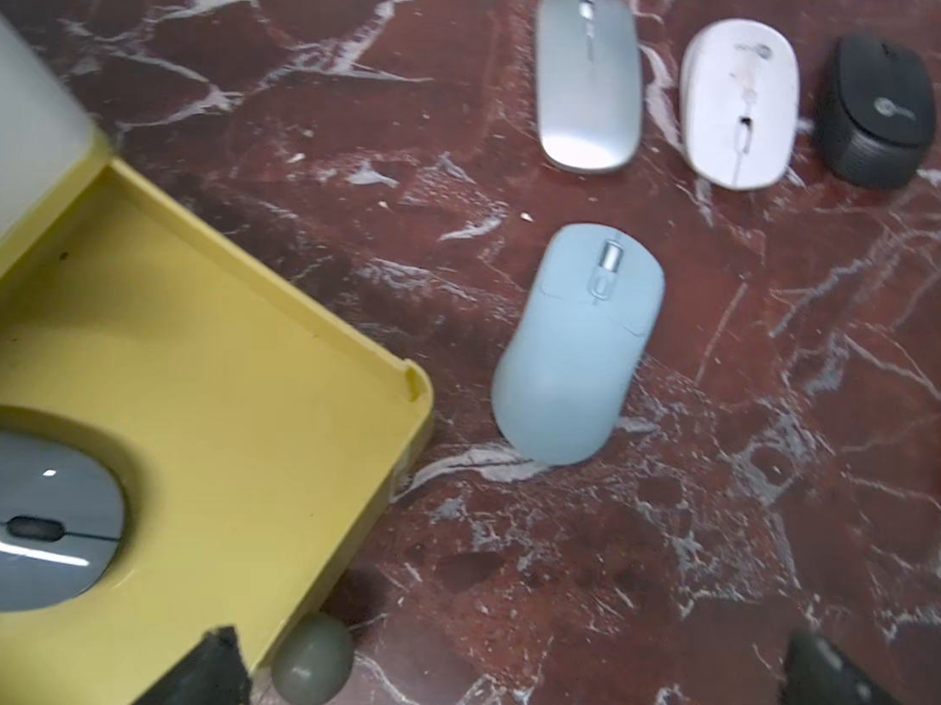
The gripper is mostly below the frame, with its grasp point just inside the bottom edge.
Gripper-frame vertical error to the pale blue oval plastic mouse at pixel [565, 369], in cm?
3.5 cm down
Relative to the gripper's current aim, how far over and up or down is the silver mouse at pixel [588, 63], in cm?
3.9 cm to the right; 7.2 cm up
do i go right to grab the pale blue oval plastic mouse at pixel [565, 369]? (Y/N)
Y
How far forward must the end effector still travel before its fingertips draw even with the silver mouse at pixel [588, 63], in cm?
approximately 27.0 cm
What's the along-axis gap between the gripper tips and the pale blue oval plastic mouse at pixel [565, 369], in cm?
approximately 15.3 cm
